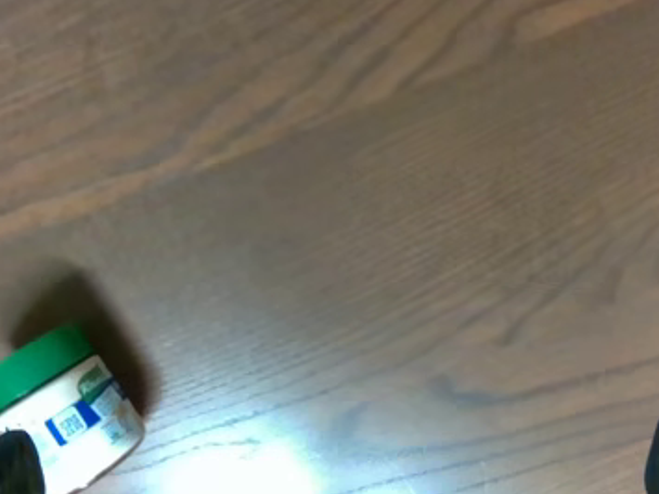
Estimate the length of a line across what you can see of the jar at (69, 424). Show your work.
True size ≈ 8.1 cm
Endpoints: (19, 352), (103, 472)
Size in the image = √((103 − 19)² + (472 − 352)²) = 146 px
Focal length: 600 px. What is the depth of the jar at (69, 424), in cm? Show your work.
Distance = focal length × true size / size in the image = 600 × 8.1 / 146 = 33.3 cm
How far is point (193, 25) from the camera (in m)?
0.379
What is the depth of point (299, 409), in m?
0.398
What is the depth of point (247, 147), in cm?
38.6
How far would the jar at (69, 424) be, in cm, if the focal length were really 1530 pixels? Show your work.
Distance = focal length × true size / size in the image = 1530 × 8.1 / 146 = 84.9 cm
